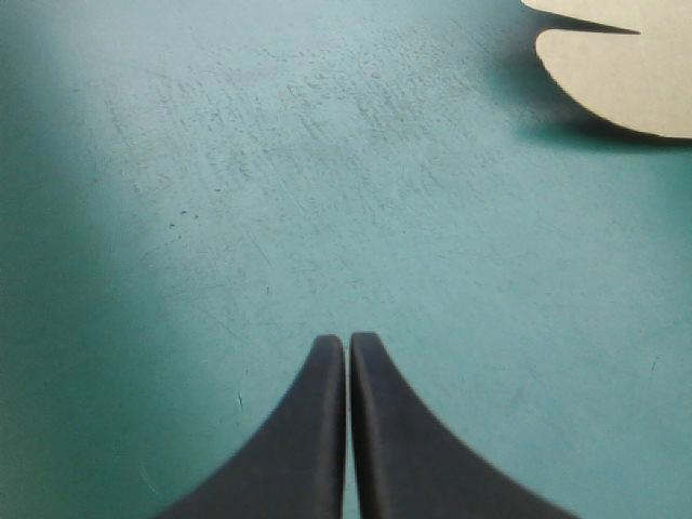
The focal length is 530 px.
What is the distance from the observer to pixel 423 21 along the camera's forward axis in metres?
0.56

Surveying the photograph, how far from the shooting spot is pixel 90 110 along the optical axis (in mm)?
455

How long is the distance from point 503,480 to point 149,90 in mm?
477

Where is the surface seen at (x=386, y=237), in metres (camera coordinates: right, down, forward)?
(0.030, 0.003, 0.358)

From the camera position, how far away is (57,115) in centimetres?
45.0

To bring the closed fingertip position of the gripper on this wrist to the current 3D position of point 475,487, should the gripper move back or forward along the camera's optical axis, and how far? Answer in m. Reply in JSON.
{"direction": "back", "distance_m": 0.057}

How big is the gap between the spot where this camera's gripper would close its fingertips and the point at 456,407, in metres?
0.18

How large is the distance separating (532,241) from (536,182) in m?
0.06

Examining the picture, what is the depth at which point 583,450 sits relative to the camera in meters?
0.26

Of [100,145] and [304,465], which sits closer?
[304,465]

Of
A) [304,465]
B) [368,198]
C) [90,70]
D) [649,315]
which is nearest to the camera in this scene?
[304,465]

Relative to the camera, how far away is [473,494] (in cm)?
6.1

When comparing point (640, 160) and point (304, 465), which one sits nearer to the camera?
point (304, 465)

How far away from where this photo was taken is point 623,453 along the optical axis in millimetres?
263

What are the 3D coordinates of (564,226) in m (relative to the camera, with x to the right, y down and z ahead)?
(0.151, -0.004, 0.365)

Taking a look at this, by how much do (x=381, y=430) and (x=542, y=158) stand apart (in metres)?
0.38

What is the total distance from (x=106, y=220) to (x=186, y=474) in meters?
0.19

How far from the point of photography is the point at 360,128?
1.442 feet

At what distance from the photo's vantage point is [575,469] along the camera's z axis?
10.15 inches

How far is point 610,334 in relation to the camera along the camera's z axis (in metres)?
0.31

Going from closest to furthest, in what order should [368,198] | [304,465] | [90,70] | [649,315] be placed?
1. [304,465]
2. [649,315]
3. [368,198]
4. [90,70]

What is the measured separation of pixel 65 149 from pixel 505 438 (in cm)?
37.2

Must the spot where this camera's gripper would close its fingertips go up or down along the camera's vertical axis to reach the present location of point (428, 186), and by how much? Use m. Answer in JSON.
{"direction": "up", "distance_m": 0.066}

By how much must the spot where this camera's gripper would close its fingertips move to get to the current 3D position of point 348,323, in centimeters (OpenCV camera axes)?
(0.2, 2.2, 19.2)

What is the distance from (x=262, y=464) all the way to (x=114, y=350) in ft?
0.85

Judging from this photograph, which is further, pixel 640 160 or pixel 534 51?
pixel 534 51

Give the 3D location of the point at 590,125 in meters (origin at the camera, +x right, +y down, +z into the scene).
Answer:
(0.203, -0.087, 0.439)
